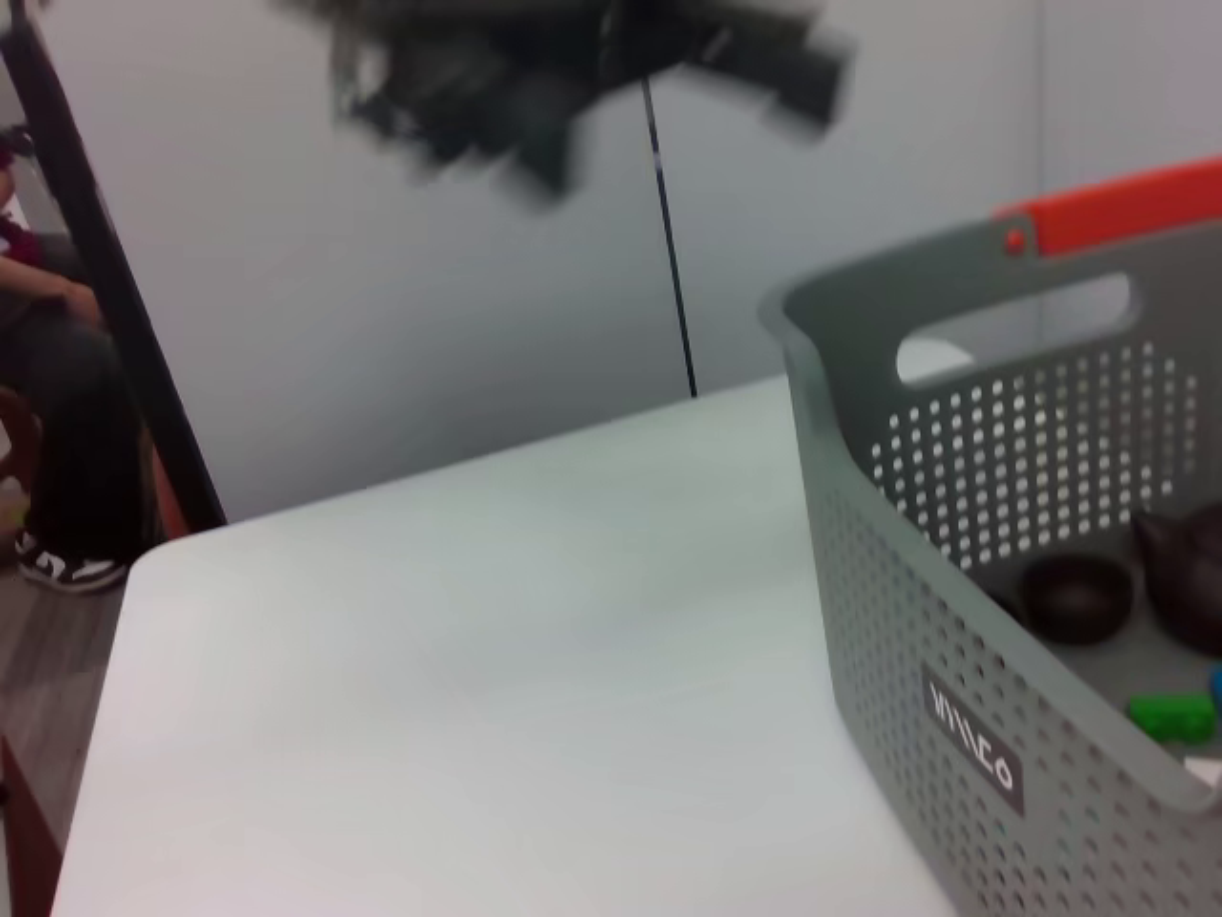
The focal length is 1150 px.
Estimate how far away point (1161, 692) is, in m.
0.494
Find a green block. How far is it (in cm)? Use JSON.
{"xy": [1169, 719], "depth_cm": 47.6}
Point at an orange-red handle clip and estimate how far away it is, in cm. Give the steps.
Pixel: (1127, 201)
Opposite edges: (1109, 182), (1122, 240)
Span in the image = sqrt((1122 - 1109)**2 + (240 - 182)**2) = 59 px
True span ~ 2.5 cm
Depth = focal length * true span / span in the image = 1150 * 2.5 / 59 = 48.7 cm
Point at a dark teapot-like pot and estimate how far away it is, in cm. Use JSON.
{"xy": [1192, 572], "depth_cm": 49.9}
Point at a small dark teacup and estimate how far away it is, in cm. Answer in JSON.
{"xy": [1081, 595], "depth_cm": 53.5}
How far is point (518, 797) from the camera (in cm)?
51.0
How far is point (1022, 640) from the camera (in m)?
0.299
